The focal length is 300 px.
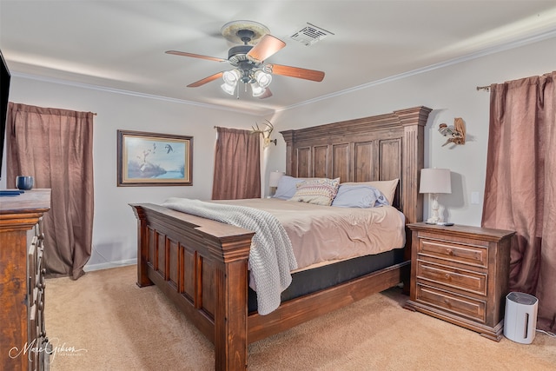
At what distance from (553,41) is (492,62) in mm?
436

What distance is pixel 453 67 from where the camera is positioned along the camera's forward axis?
3092 mm

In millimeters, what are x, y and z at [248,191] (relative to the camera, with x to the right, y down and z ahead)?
(-528, 110, 5391)

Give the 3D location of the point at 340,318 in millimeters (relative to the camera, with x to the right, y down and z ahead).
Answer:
(552, 1182, 2643)

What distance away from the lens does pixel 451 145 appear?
311 centimetres

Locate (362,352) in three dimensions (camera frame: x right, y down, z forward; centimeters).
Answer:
(61, 120, 213)

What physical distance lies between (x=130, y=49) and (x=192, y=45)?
631 millimetres

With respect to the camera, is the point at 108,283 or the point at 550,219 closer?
the point at 550,219

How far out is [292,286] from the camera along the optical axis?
2.17m

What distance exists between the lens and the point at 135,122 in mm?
4328

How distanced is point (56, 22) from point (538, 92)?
3.97m

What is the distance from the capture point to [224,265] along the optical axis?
1.66 m

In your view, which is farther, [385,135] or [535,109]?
[385,135]

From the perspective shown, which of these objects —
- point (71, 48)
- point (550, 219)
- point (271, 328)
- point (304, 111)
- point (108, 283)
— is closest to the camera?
point (271, 328)

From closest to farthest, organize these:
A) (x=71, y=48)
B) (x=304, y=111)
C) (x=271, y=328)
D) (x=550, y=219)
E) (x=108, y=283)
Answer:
1. (x=271, y=328)
2. (x=550, y=219)
3. (x=71, y=48)
4. (x=108, y=283)
5. (x=304, y=111)

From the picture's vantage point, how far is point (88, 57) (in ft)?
10.0

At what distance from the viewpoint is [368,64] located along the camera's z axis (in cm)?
323

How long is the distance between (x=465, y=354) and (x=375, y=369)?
0.73m

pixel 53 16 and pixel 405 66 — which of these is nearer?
pixel 53 16

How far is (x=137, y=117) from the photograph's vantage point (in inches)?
171

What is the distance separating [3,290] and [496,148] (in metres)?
3.44

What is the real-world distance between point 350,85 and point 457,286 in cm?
267

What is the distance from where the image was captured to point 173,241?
256 centimetres
